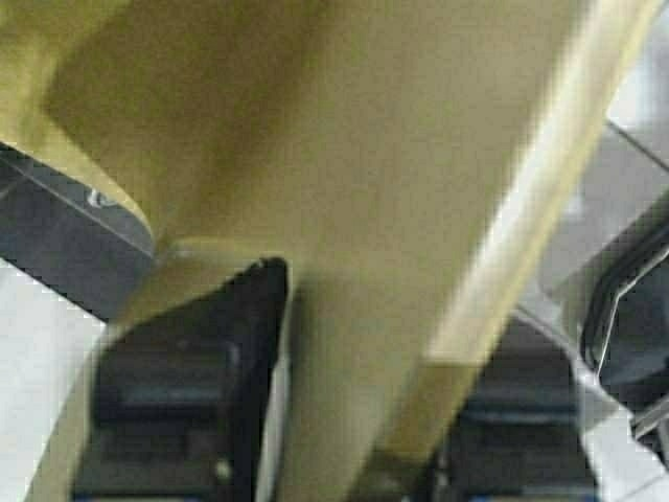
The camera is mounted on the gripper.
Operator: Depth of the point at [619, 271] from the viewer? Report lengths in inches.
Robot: 35.5 in
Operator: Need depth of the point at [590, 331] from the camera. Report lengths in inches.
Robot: 37.6 in
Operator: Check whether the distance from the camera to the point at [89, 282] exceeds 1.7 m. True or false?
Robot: false
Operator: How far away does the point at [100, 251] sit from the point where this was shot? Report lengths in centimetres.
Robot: 102.1 cm
